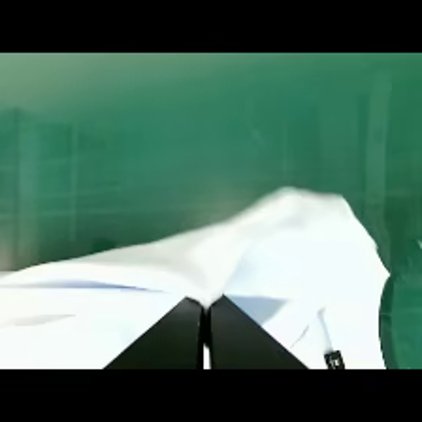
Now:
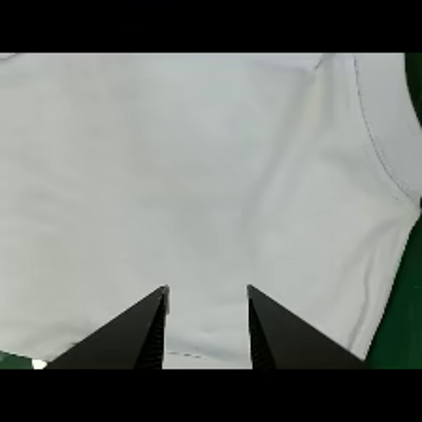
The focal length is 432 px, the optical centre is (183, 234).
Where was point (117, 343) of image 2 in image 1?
on the gripper
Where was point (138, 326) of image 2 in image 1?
on the gripper
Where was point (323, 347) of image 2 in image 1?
on the gripper
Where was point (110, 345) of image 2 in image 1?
on the gripper
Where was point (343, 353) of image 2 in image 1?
on the gripper
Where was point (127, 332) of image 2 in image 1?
on the gripper
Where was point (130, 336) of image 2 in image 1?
on the gripper
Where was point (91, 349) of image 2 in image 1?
on the gripper
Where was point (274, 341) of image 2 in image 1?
on the gripper
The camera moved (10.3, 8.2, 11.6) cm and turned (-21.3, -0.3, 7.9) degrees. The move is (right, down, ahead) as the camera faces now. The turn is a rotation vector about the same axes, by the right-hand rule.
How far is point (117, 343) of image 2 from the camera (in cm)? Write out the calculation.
In image 1: it moves with the camera, so can't triangulate
Depth ≈ 11.6 cm
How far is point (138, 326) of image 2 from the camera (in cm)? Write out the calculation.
In image 1: it moves with the camera, so can't triangulate
Depth ≈ 12.8 cm
